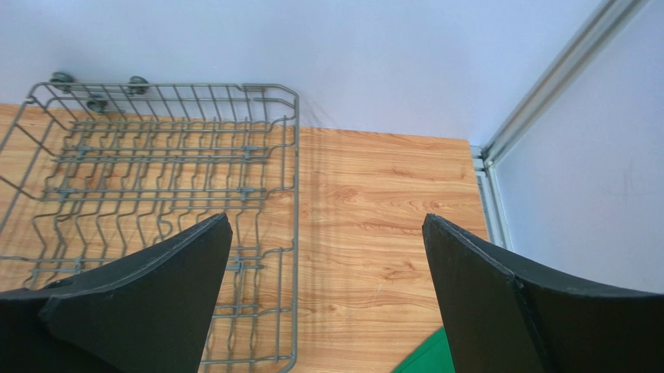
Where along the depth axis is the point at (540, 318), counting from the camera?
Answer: About 6.7 cm.
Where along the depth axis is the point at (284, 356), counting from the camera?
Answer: About 45.4 cm.
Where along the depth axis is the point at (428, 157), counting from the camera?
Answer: About 64.1 cm.
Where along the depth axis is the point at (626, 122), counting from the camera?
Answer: About 41.4 cm.
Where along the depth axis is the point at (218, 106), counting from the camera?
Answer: About 60.8 cm.
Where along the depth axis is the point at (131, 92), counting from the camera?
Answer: About 56.8 cm.
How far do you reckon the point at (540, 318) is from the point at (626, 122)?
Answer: About 49.0 cm.
